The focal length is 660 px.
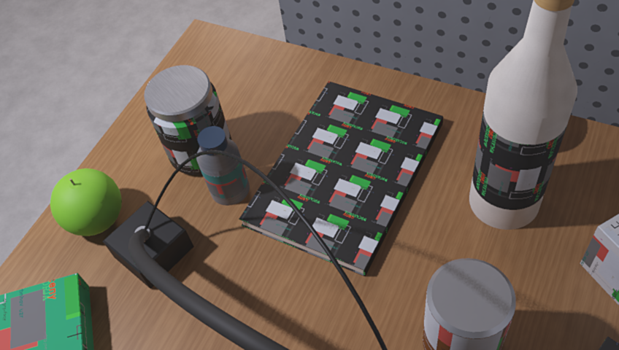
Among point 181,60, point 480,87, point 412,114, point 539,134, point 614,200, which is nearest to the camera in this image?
point 539,134

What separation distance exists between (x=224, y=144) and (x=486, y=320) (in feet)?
1.061

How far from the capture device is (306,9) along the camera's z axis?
1213mm

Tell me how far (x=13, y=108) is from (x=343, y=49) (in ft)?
3.734

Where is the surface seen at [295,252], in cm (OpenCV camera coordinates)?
(-1.6, 8.5, 72.6)

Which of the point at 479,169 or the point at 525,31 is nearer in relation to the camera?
the point at 525,31

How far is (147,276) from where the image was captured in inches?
19.90

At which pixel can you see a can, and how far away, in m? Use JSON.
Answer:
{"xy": [468, 307], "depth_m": 0.553}

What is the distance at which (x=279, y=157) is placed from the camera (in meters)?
0.785

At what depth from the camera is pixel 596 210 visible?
2.351 feet

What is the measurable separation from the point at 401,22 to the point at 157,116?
22.16 inches

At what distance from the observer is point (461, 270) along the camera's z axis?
0.572 metres

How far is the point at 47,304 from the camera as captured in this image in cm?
68.3

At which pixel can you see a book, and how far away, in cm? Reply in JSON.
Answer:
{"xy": [344, 175], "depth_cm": 76.0}

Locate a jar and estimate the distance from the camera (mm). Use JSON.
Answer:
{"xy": [183, 112], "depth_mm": 709}

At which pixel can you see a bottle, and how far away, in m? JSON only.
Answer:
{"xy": [222, 168], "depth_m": 0.715}

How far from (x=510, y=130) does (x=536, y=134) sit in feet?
0.073

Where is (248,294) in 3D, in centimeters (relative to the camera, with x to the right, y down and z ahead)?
(-6.5, 12.7, 70.2)

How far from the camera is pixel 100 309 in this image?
2.331 ft

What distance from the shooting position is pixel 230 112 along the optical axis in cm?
85.5

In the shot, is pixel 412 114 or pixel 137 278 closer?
pixel 137 278
